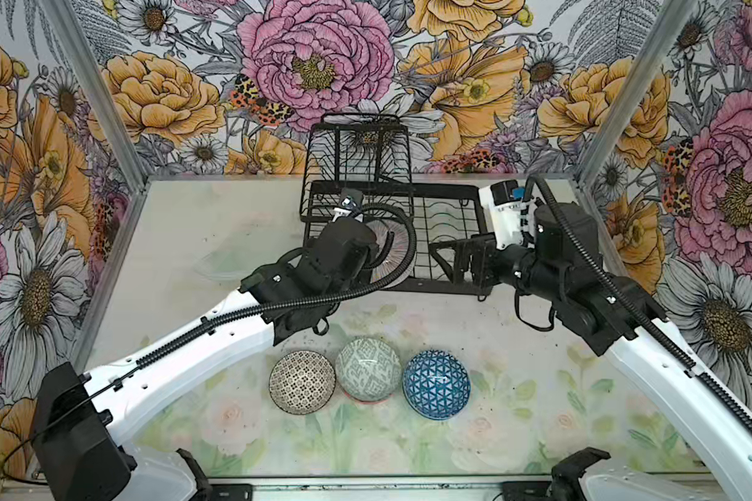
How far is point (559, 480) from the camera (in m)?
0.678
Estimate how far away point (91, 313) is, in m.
1.042
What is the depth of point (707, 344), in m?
0.871
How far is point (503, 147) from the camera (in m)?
1.219
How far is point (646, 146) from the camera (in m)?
1.040
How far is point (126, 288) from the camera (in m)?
1.030
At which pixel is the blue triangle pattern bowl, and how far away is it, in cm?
(436, 385), 85.6 cm
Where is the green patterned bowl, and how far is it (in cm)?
(368, 370), 88.0 cm
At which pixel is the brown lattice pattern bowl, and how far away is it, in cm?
(302, 382), 87.9 cm
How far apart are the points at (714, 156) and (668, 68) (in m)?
0.233
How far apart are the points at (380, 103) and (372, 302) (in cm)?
46.5
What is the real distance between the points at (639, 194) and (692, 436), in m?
0.754
